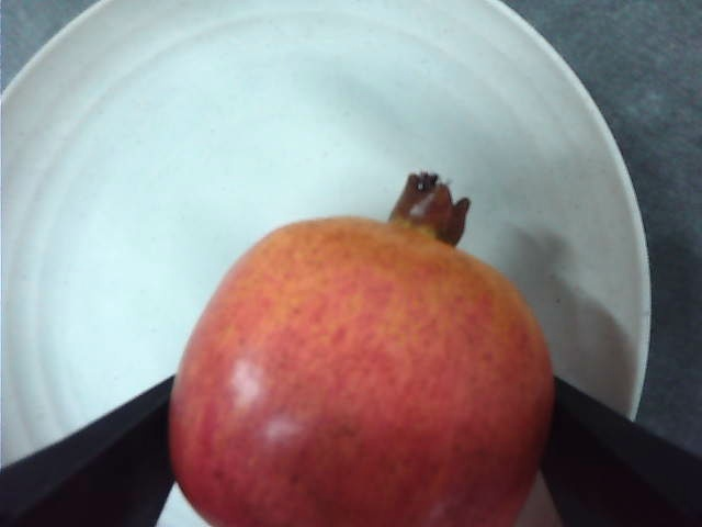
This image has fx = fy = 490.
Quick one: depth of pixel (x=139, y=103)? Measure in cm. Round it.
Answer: That's 16 cm.
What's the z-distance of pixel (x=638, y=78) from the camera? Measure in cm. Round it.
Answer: The camera is 15 cm from pixel (x=638, y=78).
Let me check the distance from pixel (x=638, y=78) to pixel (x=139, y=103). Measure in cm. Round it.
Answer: approx 15 cm
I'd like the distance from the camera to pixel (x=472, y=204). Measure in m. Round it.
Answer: I'd estimate 0.15 m.
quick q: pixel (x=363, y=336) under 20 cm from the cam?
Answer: Yes.
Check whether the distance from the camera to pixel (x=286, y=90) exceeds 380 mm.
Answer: No.
